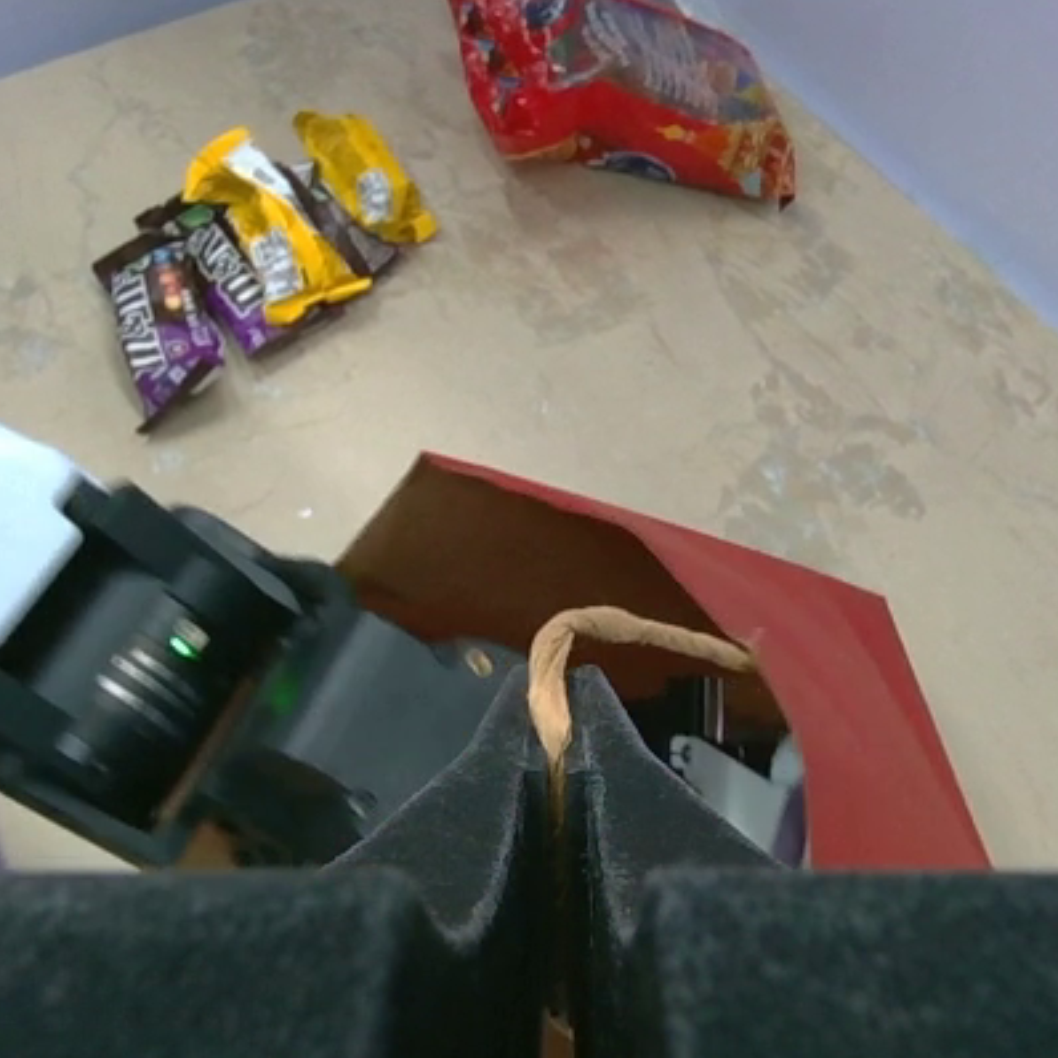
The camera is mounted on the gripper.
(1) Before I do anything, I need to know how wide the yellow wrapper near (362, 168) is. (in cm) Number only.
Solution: 4.1
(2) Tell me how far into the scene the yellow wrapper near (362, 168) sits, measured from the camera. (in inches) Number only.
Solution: 25.3
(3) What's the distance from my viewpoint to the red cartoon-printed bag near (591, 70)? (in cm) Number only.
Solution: 61.3
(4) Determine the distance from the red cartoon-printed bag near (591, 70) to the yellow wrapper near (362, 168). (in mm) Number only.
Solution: 151
